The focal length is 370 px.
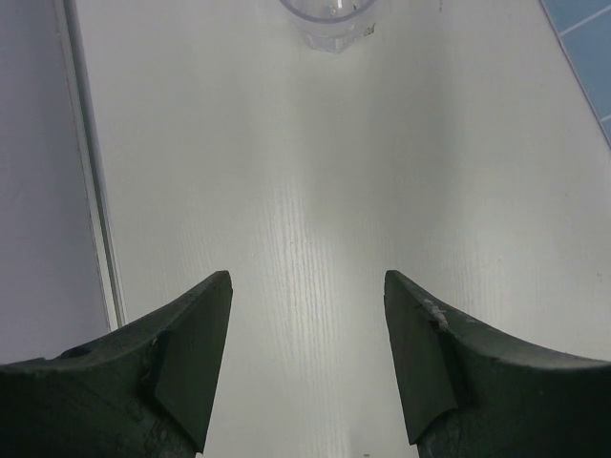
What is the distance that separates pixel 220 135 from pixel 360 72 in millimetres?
141

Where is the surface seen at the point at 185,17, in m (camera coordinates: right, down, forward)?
(-0.115, -0.194, 0.339)

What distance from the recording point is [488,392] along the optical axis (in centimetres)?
6.2

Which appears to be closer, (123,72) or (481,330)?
(481,330)

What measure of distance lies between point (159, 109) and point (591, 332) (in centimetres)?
46.0

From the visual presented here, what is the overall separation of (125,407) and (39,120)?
0.40m

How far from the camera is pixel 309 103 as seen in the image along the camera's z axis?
341 mm

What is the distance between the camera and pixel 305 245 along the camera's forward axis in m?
0.36

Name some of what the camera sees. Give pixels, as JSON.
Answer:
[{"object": "glass", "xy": [328, 20]}]

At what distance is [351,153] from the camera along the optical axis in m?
0.34

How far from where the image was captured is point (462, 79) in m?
0.33

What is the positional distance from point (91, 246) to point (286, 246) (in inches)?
8.84

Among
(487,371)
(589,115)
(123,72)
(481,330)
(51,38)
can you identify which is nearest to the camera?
(487,371)

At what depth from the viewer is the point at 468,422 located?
0.230ft

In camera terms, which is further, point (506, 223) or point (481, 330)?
point (506, 223)

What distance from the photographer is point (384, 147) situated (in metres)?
0.34

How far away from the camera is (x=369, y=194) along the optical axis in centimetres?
34.7

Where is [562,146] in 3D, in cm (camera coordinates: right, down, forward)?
(22.4, -7.3, 32.8)
